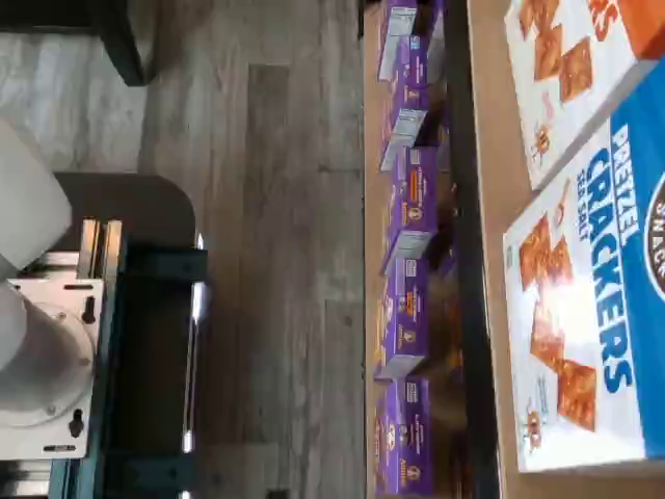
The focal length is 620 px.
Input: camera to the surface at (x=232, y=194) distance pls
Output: It's about 1153 mm away.
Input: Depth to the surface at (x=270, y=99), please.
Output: That's 1232 mm.
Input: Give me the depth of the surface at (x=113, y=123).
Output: I'd say 1196 mm.
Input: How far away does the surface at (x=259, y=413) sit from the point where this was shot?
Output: 1036 mm.
